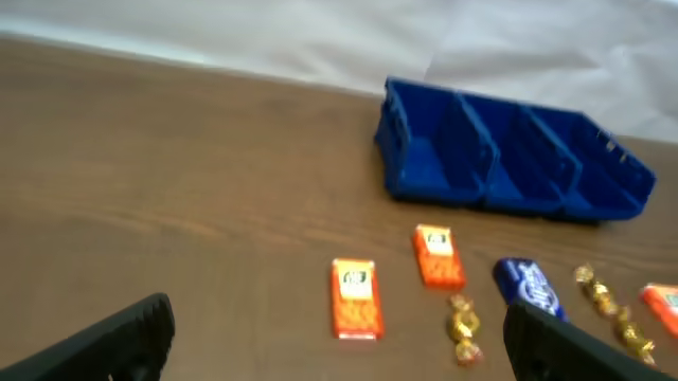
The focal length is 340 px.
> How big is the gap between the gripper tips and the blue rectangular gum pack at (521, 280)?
273 mm.
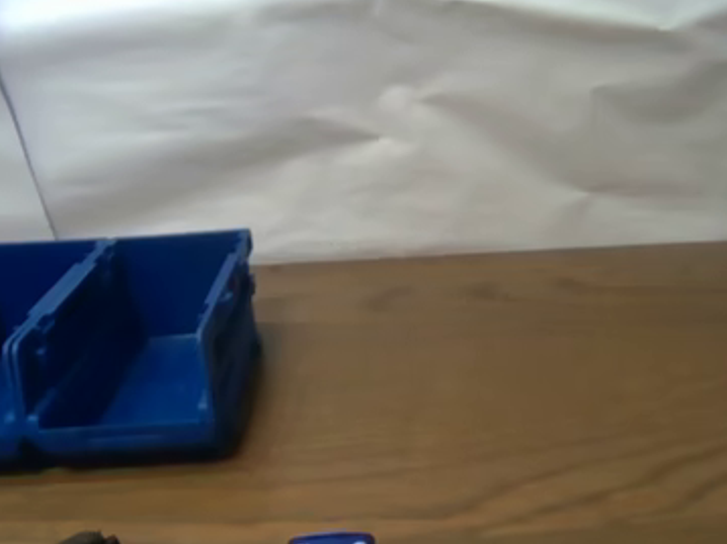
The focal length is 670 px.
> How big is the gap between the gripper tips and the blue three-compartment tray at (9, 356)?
324 mm.
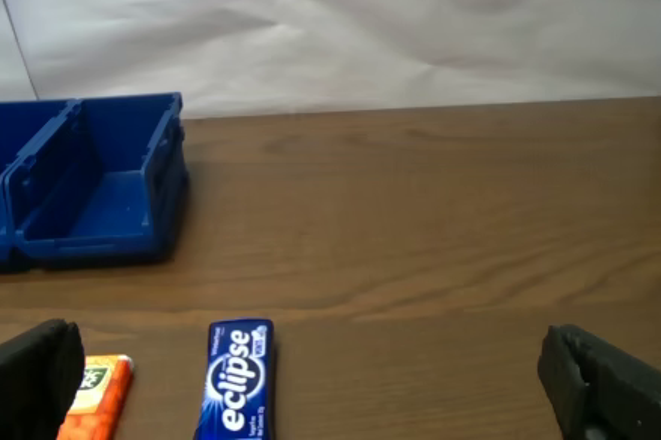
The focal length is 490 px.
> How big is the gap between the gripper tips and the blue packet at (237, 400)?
178 mm.
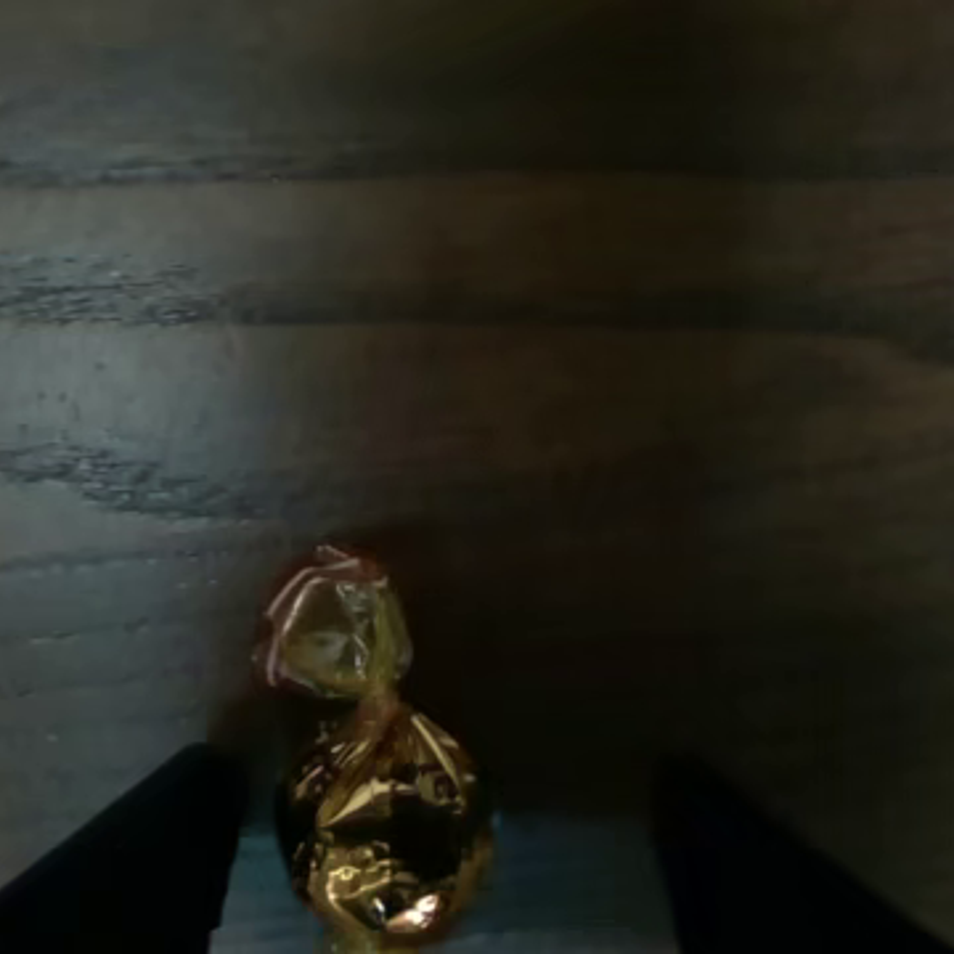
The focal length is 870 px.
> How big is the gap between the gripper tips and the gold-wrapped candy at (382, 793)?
20 mm.
